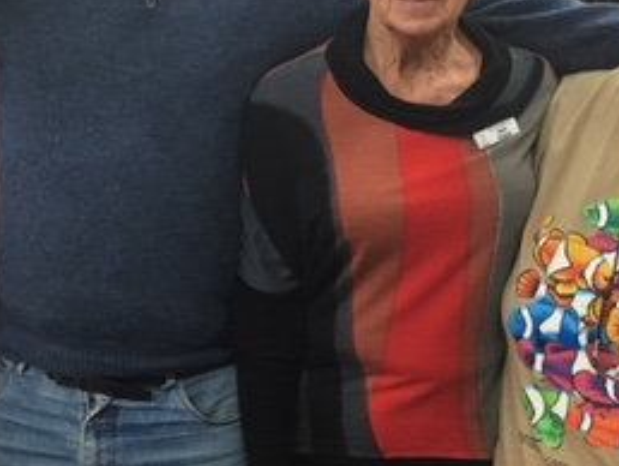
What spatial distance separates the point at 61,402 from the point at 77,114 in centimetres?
41

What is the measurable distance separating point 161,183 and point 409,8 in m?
0.41

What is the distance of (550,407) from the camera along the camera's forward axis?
1.56 metres

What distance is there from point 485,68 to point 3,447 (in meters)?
0.87

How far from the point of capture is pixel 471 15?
5.74 feet

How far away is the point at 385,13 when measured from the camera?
1588 millimetres

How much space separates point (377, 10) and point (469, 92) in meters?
0.17

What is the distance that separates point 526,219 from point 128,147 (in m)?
0.54

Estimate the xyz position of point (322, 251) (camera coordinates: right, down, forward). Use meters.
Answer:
(0.02, 0.02, 1.63)

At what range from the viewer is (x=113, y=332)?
1669mm

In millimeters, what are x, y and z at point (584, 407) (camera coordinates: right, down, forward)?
(343, 216, 1530)

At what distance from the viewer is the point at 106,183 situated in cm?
162

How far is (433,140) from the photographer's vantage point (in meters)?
1.60

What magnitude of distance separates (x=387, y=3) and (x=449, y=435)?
60 cm

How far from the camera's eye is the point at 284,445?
1698 mm

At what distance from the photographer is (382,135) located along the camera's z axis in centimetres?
160

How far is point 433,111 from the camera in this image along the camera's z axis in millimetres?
1595

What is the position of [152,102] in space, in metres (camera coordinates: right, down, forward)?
(-0.21, -0.18, 1.61)
